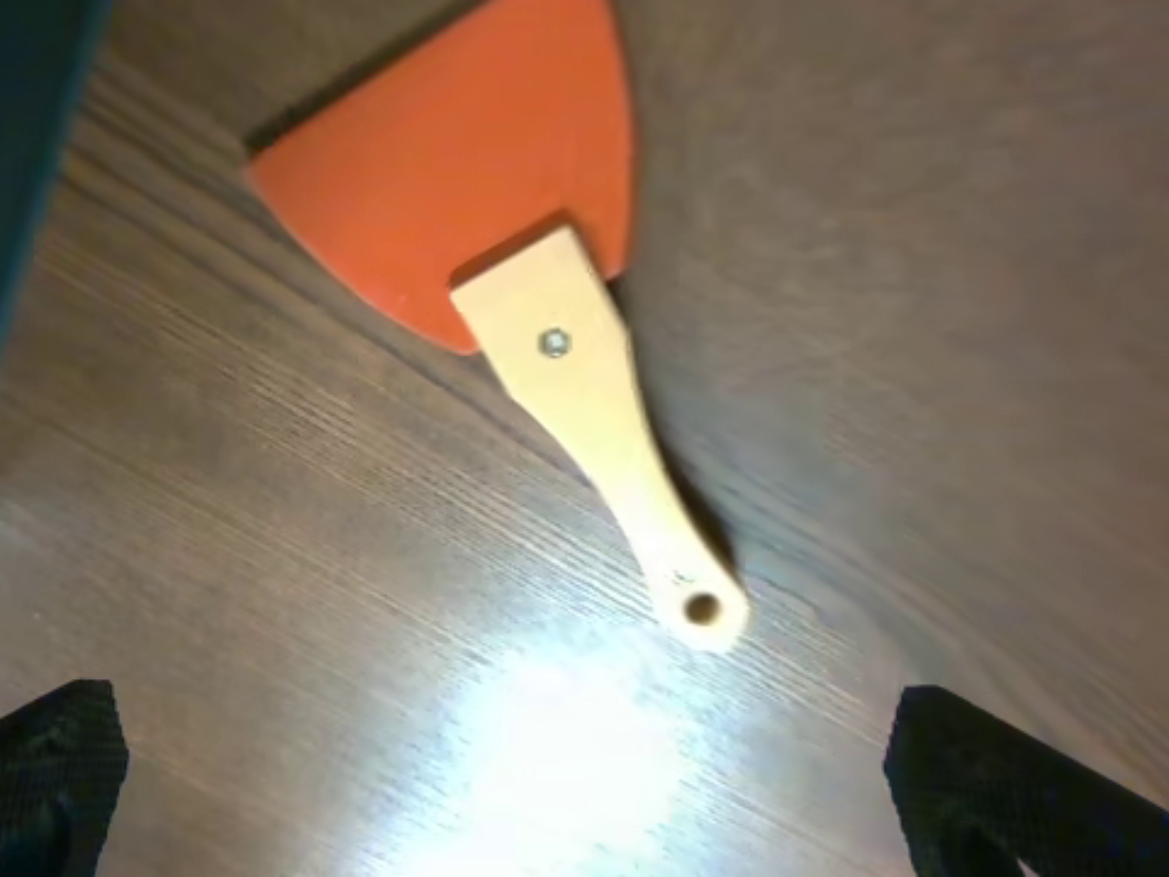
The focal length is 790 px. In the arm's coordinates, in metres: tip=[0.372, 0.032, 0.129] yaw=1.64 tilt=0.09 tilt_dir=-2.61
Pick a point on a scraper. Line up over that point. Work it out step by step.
Scraper: pixel (549, 317)
Where the gripper would land: (525, 411)
Gap right in the picture ≈ 0.006 m
Gap up in the picture ≈ 0.026 m
Picture right, in the arm's axes = (cos(yaw), sin(yaw)) = (cos(1.64), sin(1.64)) = (-0.069, 0.998)
Picture up, in the arm's axes = (-sin(yaw), cos(yaw)) = (-0.998, -0.069)
Move = gap right × picture right + gap up × picture up = 0.006 × (-0.069, 0.998) + 0.026 × (-0.998, -0.069) = (-0.026, 0.004) m
New position = tip + move = (0.372, 0.032) + (-0.026, 0.004) = (0.346, 0.036) m
Length of the move = √((-0.026)² + 0.004²) = 0.026 m
Lined up already (within 0.02 m)? 0.026 ≥ 0.02, so no
